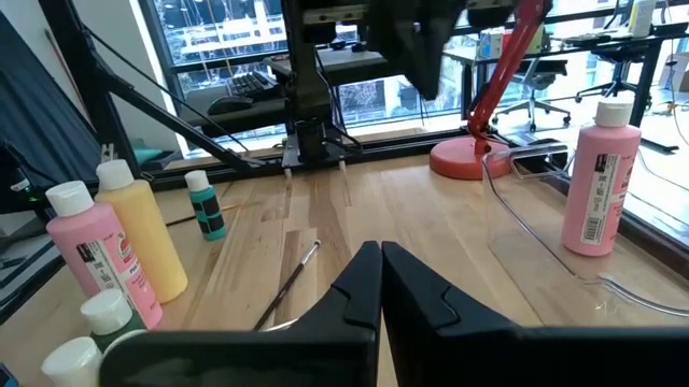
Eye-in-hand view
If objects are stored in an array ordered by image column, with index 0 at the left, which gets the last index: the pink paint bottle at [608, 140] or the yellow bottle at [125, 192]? the pink paint bottle
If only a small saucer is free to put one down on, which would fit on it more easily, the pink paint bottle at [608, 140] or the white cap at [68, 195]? the white cap
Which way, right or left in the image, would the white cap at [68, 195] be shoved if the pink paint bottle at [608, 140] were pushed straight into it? left
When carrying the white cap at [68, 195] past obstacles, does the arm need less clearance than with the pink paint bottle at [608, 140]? yes
